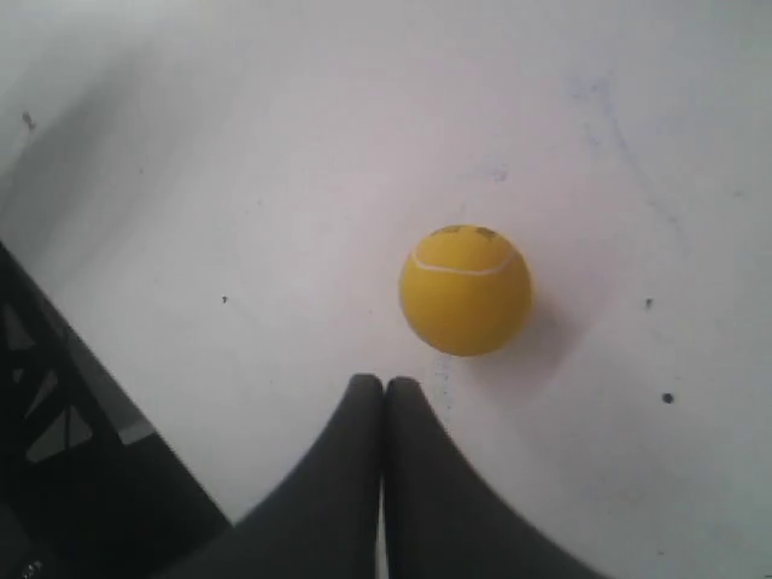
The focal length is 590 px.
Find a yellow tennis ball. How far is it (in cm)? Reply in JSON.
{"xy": [465, 284], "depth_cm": 23.8}
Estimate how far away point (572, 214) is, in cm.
29.7
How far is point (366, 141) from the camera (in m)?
0.338
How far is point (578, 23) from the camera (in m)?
0.322
